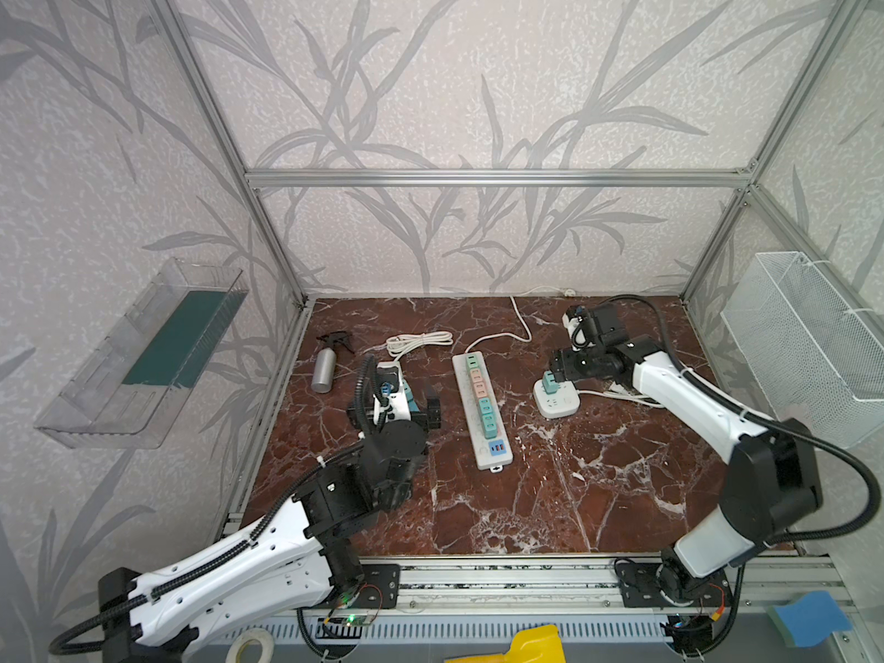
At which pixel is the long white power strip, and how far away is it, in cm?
(492, 454), 89.7 cm
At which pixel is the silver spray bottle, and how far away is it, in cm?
(322, 377), 102.4 cm
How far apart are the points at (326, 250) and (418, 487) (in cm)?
69.9
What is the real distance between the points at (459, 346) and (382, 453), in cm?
66.4
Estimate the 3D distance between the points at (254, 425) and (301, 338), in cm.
26.3
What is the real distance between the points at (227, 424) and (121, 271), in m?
0.418
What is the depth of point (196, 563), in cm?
44.3
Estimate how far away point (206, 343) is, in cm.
67.7
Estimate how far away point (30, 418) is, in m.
0.527
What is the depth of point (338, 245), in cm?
114.9
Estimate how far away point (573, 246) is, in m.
1.169
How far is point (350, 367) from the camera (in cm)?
109.0
